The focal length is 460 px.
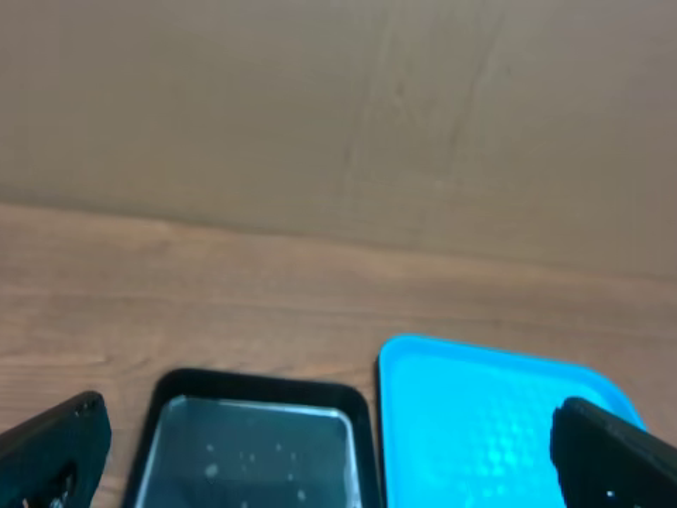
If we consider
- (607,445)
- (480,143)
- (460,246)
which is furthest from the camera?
(460,246)

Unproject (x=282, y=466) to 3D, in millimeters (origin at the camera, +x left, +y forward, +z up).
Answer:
(47, 380, -177)

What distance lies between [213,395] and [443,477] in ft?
0.725

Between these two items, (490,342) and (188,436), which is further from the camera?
(490,342)

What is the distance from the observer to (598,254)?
80.4 centimetres

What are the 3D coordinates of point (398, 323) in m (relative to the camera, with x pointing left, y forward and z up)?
(-0.075, 0.576, -0.088)

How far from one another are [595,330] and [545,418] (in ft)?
0.749

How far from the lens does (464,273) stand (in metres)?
0.712

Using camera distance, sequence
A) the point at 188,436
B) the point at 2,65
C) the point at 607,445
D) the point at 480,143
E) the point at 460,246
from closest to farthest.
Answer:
the point at 607,445
the point at 188,436
the point at 2,65
the point at 480,143
the point at 460,246

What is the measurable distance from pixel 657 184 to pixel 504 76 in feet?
1.141

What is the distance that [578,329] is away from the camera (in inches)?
25.85

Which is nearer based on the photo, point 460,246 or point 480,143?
point 480,143

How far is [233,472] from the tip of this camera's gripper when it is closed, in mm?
316

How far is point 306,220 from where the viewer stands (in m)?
0.681

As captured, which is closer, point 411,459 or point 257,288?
point 411,459

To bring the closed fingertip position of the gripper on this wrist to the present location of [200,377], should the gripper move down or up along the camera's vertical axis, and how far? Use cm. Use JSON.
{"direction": "down", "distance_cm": 7.6}

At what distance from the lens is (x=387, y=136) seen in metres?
0.621

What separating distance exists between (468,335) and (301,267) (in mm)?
237

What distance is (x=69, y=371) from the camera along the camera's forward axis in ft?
1.359

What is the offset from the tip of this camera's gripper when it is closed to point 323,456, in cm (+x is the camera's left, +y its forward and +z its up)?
(1.0, 30.0, -14.1)

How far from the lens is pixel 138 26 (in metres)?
0.501

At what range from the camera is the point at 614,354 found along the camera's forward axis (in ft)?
2.052

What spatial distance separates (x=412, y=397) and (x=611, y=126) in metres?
0.493

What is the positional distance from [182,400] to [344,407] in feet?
0.481

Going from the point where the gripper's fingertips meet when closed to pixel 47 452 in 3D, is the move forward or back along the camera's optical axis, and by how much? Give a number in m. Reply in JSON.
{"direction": "back", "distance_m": 0.021}

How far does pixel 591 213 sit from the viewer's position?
2.459ft

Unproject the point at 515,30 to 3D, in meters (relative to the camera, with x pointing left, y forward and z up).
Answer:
(-0.218, 0.563, 0.275)
